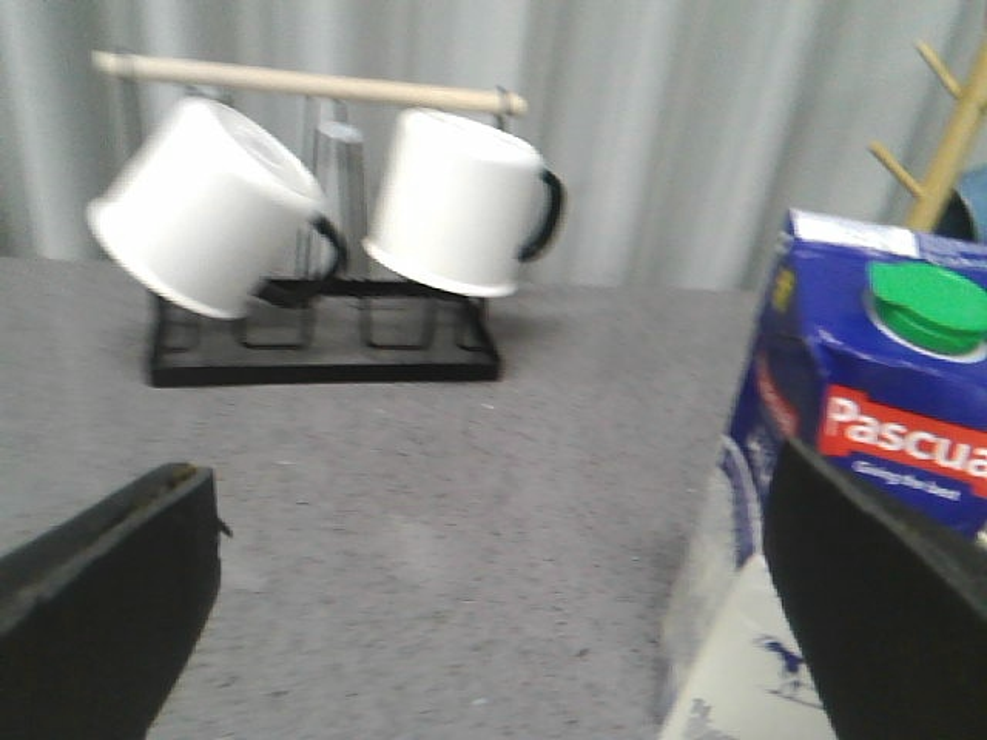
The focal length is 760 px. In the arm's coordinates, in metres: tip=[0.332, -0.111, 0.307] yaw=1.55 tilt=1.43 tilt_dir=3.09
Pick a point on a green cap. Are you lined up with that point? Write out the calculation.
Green cap: pixel (927, 301)
Where the gripper would land if lowered straight down: below the picture
Error right in the picture ≈ 0.126 m
Error up in the picture ≈ 0.113 m
Picture right, in the arm's axes = (cos(yaw), sin(yaw)) = (cos(1.55), sin(1.55)) = (0.021, 1.000)
Picture up, in the arm's axes = (-sin(yaw), cos(yaw)) = (-1.000, 0.021)
Move = error right · picture right + error up · picture up = 0.126 · (0.021, 1.000) + 0.113 · (-1.000, 0.021) = (-0.110, 0.128) m
Target = tip + move = (0.332, -0.111) + (-0.110, 0.128) = (0.222, 0.017) m
Length of the move = √((-0.110)² + 0.128²) = 0.169 m
Lined up (within 0.02 m)? 0.169 ≥ 0.02, so no
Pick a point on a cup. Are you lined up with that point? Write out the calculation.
Cup: pixel (471, 201)
Where the gripper would land if lowered straight down: below the picture
Error right in the picture ≈ 0.002 m
Error up in the picture ≈ 0.327 m
Picture right, in the arm's axes = (cos(yaw), sin(yaw)) = (cos(1.55), sin(1.55)) = (0.021, 1.000)
Picture up, in the arm's axes = (-sin(yaw), cos(yaw)) = (-1.000, 0.021)
Move = error right · picture right + error up · picture up = 0.002 · (0.021, 1.000) + 0.327 · (-1.000, 0.021) = (-0.327, 0.009) m
Target = tip + move = (0.332, -0.111) + (-0.327, 0.009) = (0.005, -0.102) m
Length of the move = √((-0.327)² + 0.009²) = 0.327 m
Lined up (within 0.02 m)? 0.327 ≥ 0.02, so no
